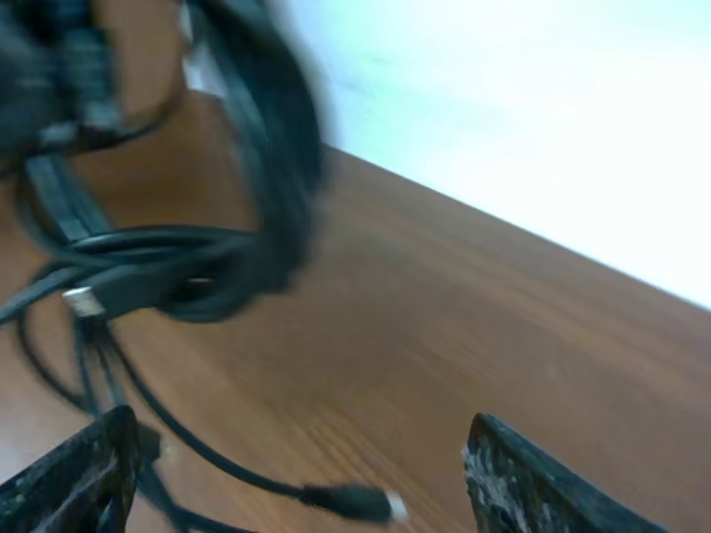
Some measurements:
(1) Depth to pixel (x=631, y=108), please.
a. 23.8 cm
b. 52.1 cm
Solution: b.
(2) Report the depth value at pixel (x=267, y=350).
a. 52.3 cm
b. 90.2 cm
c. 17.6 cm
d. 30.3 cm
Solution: a.
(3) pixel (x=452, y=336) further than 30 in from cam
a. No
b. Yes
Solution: a.
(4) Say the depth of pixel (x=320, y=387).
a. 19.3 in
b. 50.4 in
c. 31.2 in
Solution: a.
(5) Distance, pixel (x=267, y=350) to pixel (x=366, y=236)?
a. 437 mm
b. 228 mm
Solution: b.
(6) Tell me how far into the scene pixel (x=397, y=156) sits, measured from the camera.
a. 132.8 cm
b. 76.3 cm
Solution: b.
